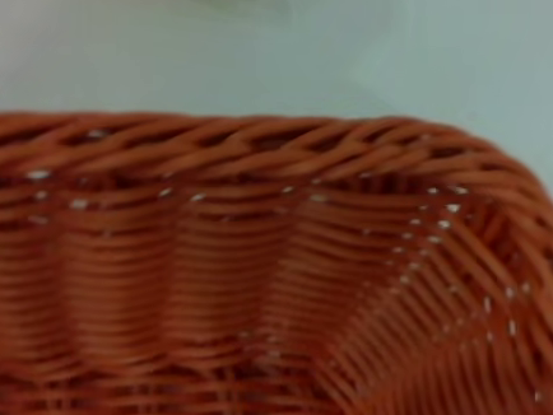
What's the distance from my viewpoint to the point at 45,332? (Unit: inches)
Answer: 7
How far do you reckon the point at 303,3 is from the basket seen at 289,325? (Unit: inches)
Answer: 5
